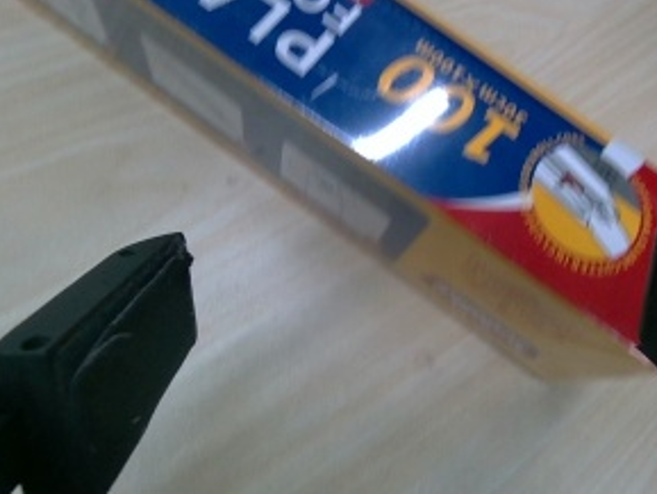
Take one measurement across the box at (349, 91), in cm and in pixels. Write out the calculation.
Actual size ≈ 6.2 cm
Endpoints: (283, 181), (410, 9)
Size in the image = √((410 - 283)² + (181 - 9)²) = 214 px
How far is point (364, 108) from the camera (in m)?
0.12
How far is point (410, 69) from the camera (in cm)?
12.6
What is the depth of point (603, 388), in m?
0.17
